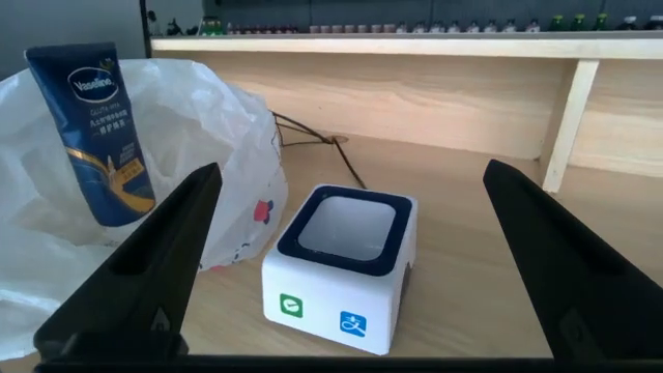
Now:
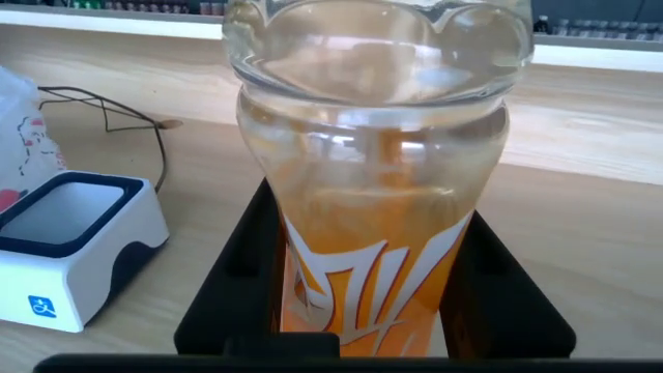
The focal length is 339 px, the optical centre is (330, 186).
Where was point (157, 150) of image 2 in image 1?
[343, 165]
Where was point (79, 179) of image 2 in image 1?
[338, 193]
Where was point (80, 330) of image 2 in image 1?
[386, 352]
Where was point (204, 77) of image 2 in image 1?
[376, 93]
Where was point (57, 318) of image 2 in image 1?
[365, 337]
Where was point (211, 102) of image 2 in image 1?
[380, 117]
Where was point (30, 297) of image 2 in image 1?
[343, 313]
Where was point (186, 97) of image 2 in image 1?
[354, 113]
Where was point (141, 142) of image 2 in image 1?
[322, 157]
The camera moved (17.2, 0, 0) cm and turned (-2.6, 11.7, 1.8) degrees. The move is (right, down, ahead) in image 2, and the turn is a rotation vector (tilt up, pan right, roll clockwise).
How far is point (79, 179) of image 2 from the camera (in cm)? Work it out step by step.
Match in image 1: (338, 193)
Lens distortion: small
Corrected for the turn = (338, 193) rotated by (2.6, -11.7, -1.8) degrees = (268, 178)
Disparity in x = 268 − 79 = 189 px
Pixels from centre = 268 − 330 = -62 px
Depth = (focal length × move right − pixels from centre × move ahead) ÷ disparity = (339 × 17.2 − (-62) × 0) ÷ 189 = (5830.8 − 0) ÷ 189 = 5830.8 ÷ 189 = 30.9 cm
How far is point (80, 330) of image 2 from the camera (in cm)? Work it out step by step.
Match in image 1: (386, 352)
Lens distortion: small
Corrected for the turn = (386, 352) rotated by (2.6, -11.7, -1.8) degrees = (321, 330)
Disparity in x = 321 − 80 = 241 px
Pixels from centre = 321 − 330 = -9 px
Depth = (focal length × move right − pixels from centre × move ahead) ÷ disparity = (339 × 17.2 − (-9) × 0) ÷ 241 = (5830.8 − 0) ÷ 241 = 5830.8 ÷ 241 = 24.2 cm
